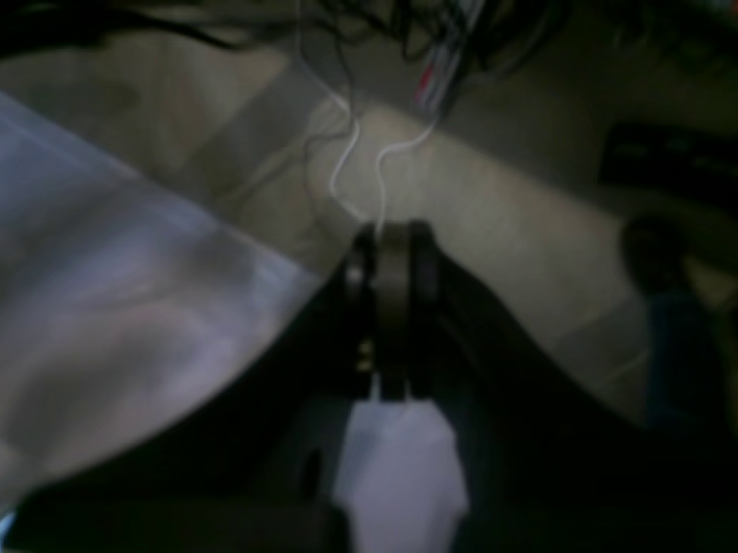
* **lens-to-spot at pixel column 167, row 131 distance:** 41.3 cm.
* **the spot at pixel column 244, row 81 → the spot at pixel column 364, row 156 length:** 13.2 cm.
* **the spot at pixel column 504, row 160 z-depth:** 35.7 cm.
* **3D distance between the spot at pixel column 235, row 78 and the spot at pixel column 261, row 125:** 4.8 cm.
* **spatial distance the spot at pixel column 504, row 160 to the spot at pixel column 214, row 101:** 27.2 cm.
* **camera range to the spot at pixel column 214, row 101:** 40.5 cm.
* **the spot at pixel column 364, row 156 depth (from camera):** 38.9 cm.
